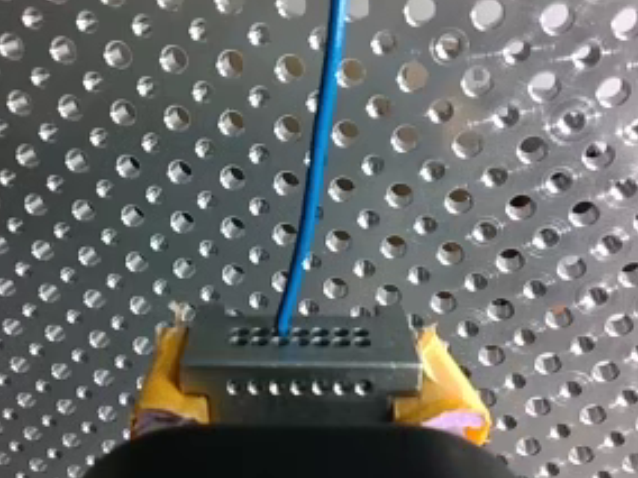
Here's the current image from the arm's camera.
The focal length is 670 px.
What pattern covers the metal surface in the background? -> Rows of round holes
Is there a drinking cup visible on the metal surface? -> No, there is no cup.
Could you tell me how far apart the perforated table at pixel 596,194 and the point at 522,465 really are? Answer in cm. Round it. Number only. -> 12
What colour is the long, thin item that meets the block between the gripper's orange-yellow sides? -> Blue
